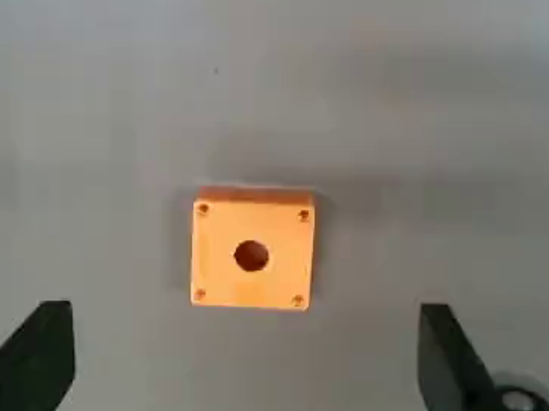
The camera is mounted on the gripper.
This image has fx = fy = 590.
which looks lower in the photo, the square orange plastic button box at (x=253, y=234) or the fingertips the fingertips
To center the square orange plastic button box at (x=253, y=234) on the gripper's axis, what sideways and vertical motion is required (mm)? 13 left; 48 down
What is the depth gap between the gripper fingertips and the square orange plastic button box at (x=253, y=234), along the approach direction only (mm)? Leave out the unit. 212
